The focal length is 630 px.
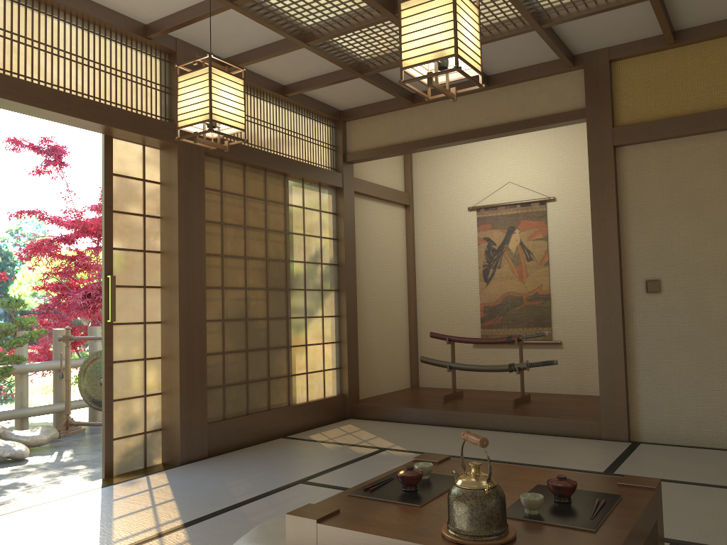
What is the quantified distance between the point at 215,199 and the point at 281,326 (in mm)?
1252

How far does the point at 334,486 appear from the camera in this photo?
3.66 m

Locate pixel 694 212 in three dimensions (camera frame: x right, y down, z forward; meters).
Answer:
(2.39, -0.43, 4.54)

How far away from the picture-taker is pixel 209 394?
15.3 feet

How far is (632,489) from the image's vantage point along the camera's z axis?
229 centimetres

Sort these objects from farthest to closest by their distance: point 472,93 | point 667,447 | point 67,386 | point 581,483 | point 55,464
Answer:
point 67,386, point 472,93, point 55,464, point 667,447, point 581,483

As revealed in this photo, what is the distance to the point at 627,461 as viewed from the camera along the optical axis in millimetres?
4057

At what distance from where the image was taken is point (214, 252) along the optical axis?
189 inches

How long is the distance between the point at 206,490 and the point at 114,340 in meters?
1.21

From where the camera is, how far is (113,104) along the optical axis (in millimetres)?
4118

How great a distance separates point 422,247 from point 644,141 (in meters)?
3.01

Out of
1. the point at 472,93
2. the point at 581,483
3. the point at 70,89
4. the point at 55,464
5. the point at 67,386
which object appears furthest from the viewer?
the point at 67,386

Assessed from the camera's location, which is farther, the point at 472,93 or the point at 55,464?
the point at 472,93

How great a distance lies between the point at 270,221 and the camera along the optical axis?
536cm

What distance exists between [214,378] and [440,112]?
3035 mm

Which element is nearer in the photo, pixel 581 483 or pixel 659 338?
pixel 581 483

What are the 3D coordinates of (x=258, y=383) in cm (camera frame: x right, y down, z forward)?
(-86, 90, 512)

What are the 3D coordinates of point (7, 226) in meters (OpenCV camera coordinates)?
(-5.38, -0.70, 9.51)

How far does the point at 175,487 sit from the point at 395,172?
176 inches

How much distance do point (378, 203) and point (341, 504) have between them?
193 inches

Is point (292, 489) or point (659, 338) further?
point (659, 338)

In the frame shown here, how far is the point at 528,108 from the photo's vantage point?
17.2ft

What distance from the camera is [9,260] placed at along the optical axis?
374 inches
